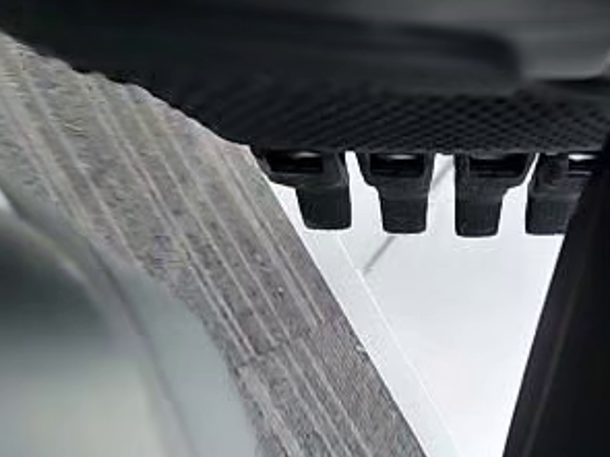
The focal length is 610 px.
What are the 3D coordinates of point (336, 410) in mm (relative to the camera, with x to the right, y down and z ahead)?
(26, 164, 555)

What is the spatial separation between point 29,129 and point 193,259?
165 millimetres

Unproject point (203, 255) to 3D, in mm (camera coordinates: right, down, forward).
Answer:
(-86, 26, 587)

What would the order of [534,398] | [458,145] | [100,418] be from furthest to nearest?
[100,418] > [458,145] > [534,398]

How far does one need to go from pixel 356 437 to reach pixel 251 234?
21.0 cm

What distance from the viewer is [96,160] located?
0.602 m

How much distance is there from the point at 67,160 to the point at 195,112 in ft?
1.797

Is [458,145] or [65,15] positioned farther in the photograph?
[458,145]

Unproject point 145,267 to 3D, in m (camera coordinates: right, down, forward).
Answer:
(-0.132, 0.036, 0.578)

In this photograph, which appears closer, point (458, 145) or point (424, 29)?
point (424, 29)

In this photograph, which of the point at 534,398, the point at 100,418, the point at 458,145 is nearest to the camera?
the point at 534,398

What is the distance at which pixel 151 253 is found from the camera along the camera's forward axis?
58.2 cm

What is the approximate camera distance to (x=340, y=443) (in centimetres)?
54.4

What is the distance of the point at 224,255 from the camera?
1.938 feet

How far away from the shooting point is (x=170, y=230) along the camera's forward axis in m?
0.591

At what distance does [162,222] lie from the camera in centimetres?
59.2

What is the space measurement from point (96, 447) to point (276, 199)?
49.4 cm

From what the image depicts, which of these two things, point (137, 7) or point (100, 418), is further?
point (100, 418)

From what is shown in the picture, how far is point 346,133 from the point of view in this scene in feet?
0.280

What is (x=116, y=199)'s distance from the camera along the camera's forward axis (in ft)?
1.946

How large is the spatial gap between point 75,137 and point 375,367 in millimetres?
324

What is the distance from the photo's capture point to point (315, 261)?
59.4 cm
